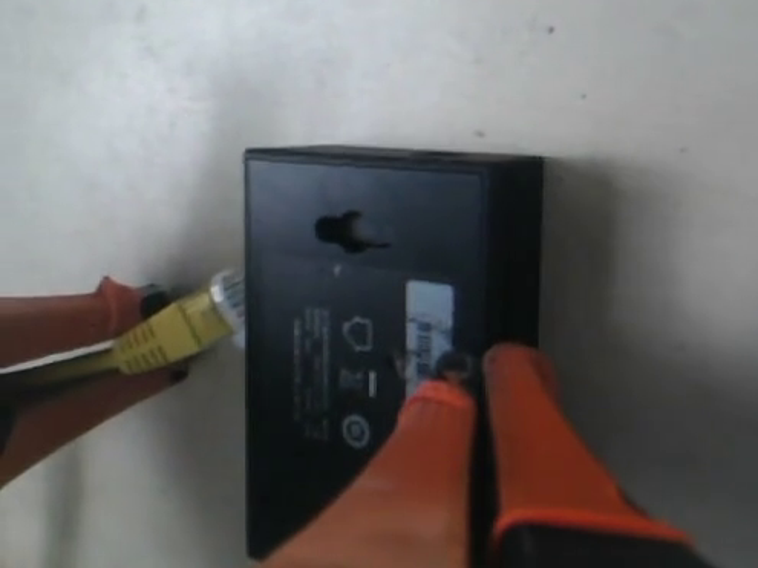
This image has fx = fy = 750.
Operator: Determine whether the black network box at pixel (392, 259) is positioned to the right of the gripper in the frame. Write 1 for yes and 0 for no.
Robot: 0
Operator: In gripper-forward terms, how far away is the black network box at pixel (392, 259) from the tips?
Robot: 0.4 in
